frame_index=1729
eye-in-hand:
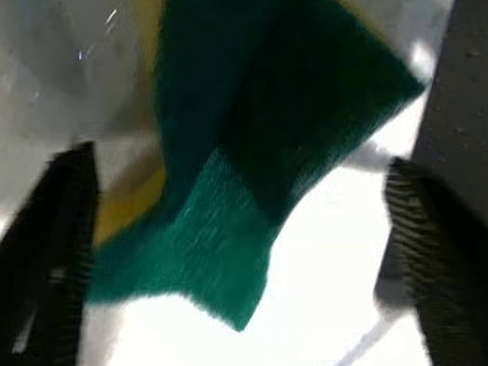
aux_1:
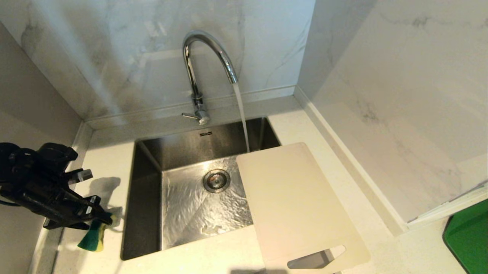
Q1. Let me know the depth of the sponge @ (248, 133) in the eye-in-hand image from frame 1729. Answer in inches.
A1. 5.1

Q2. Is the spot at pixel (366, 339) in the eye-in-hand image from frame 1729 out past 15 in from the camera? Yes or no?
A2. no

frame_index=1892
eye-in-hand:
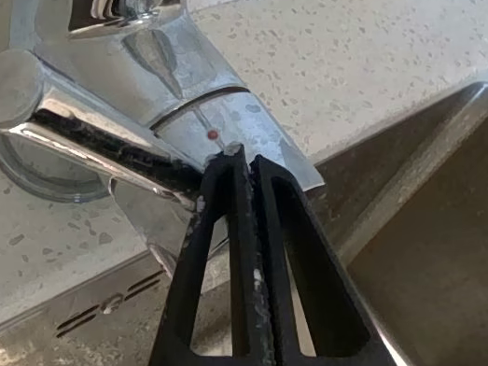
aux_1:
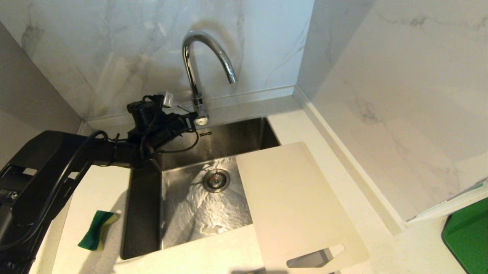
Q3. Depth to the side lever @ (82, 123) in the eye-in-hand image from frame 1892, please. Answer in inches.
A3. 4.7

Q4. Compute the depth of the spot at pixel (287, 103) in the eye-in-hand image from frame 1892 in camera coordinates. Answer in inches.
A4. 11.9

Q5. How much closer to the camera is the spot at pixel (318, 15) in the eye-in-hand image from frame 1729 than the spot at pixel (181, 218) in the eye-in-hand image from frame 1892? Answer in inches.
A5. 1.1

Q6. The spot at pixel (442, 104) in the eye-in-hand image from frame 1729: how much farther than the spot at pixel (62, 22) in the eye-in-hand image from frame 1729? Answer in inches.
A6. 6.8

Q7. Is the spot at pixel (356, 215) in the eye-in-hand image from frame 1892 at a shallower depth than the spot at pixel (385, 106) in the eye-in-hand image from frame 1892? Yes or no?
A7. no

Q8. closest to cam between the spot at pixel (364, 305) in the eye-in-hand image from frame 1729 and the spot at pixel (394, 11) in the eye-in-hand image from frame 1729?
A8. spot at pixel (394, 11) in the eye-in-hand image from frame 1729

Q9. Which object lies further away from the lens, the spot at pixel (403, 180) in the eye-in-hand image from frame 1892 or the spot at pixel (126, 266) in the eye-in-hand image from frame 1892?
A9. spot at pixel (403, 180) in the eye-in-hand image from frame 1892

